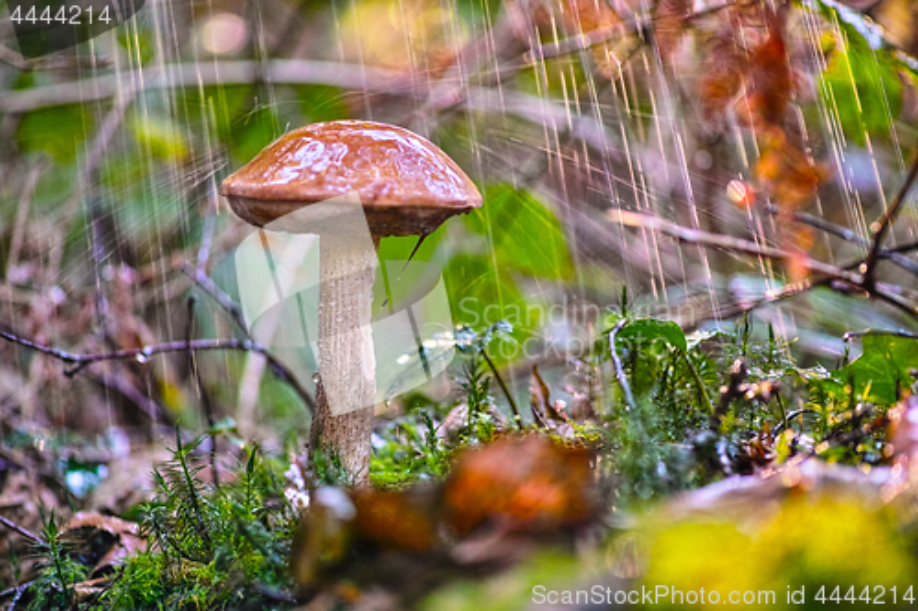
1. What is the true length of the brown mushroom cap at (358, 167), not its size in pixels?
I'd guess 8.1 centimetres.
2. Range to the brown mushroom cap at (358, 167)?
23.7 centimetres, roughly.
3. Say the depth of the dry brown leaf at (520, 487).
Looks like 16.8 centimetres.
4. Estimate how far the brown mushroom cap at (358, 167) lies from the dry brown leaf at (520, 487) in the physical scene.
~11.9 centimetres
